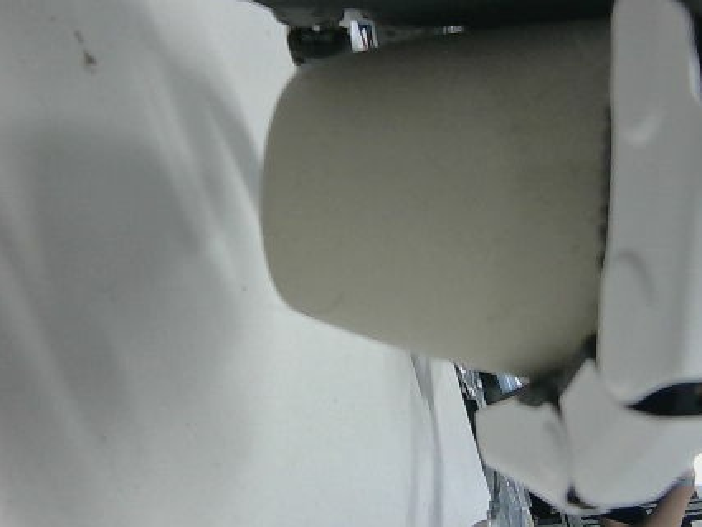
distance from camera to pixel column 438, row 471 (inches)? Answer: About 18.2 inches.
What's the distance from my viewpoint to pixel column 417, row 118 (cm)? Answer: It's about 11.2 centimeters away.
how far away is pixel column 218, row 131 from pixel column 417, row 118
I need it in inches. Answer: Looks like 6.2 inches.
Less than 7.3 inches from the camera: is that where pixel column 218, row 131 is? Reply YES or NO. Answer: NO
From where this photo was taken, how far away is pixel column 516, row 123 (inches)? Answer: Looks like 4.1 inches.
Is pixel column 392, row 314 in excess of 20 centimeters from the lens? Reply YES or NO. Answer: NO
